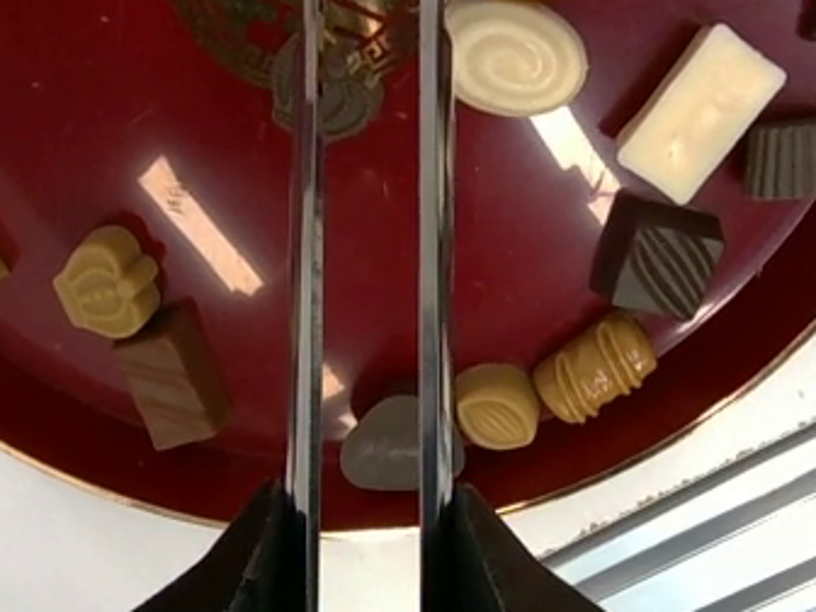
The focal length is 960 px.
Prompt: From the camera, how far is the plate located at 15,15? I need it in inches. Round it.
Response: 9 in

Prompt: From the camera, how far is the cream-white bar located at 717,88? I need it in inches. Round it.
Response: 8 in

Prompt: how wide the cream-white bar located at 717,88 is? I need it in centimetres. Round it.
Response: 2 cm

